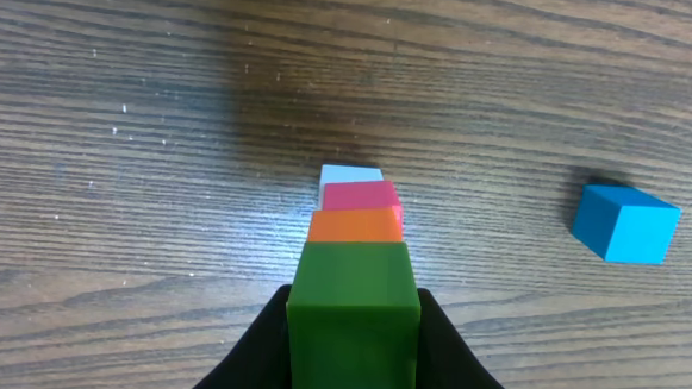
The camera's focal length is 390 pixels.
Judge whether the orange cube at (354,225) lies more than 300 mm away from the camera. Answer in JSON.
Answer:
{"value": false}
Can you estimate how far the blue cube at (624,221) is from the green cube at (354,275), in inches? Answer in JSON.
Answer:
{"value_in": 5.3}
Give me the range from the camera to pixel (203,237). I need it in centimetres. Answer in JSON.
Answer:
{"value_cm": 18.4}
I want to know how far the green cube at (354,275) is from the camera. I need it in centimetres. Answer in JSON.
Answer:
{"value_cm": 8.5}
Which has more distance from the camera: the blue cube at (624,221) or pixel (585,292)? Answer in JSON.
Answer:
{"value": "pixel (585,292)"}
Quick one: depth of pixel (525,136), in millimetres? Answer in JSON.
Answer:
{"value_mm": 172}
